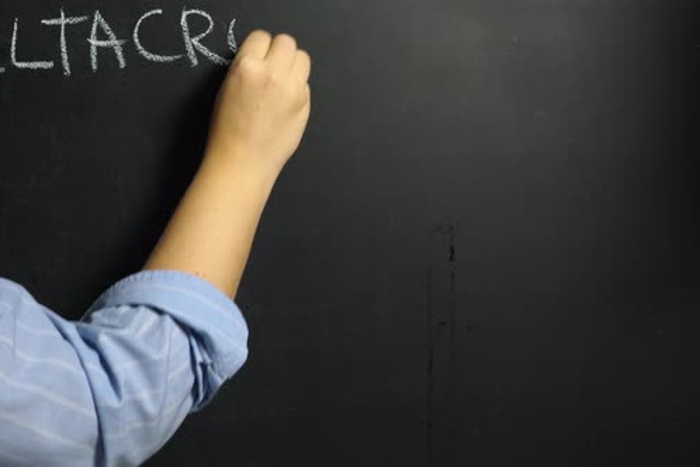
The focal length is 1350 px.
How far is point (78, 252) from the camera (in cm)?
156.9
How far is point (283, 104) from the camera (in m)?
1.487
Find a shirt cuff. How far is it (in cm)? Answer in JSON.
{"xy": [187, 312], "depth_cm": 119.1}
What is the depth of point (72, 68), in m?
1.536
